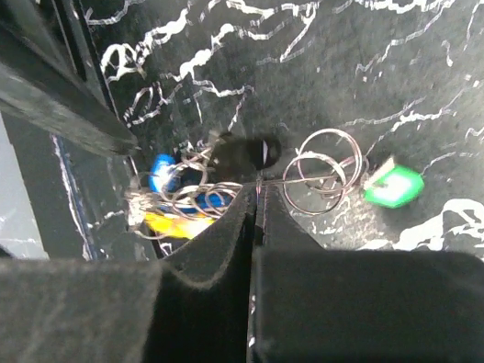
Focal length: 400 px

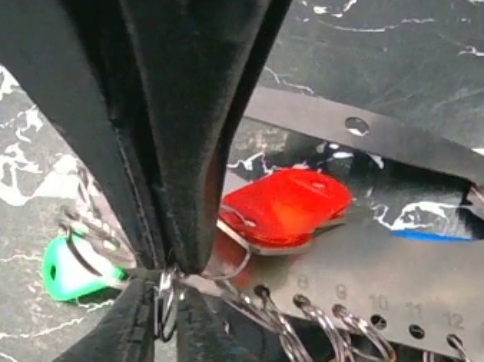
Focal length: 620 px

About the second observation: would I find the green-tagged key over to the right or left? Left.
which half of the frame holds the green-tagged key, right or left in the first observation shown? Right.
